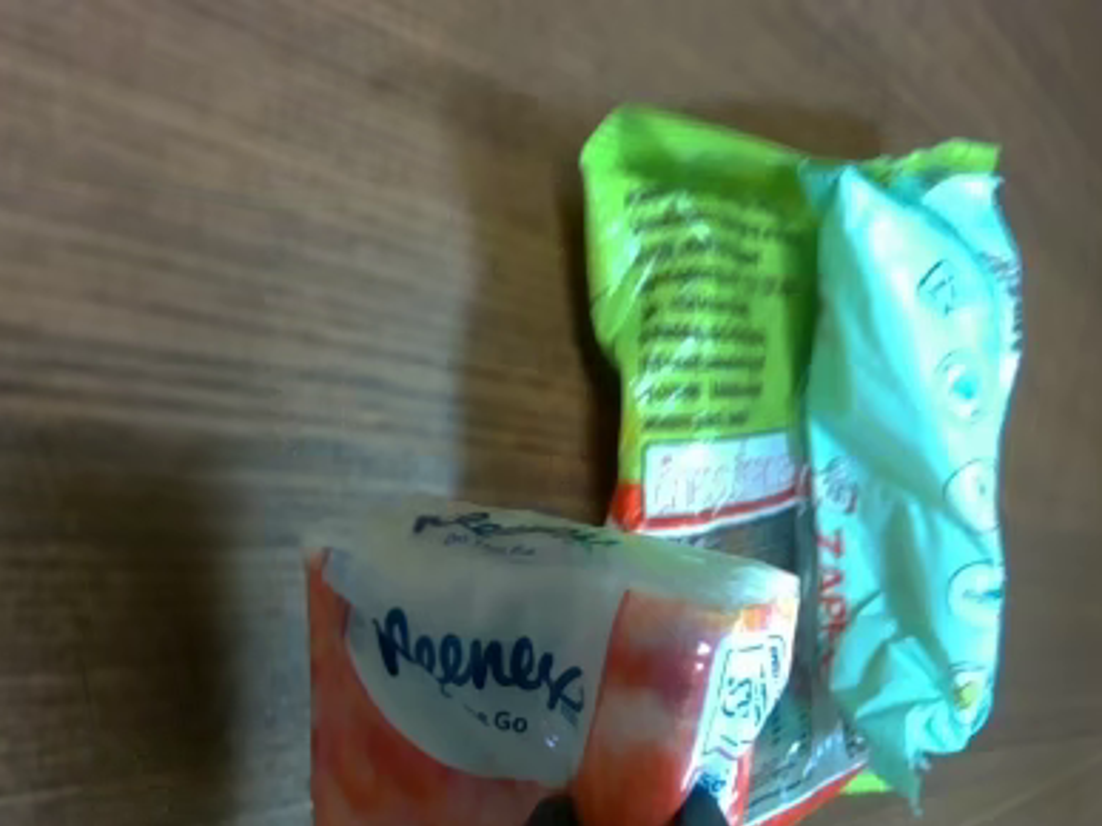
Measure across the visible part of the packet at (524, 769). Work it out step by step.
True size ≈ 4.8 cm
Endpoints: (315, 761), (745, 778)
Size in pixels = √((745 − 315)² + (778 − 761)²) = 430 px
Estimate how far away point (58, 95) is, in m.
0.106
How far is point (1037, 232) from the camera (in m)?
0.326
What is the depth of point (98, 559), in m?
0.116
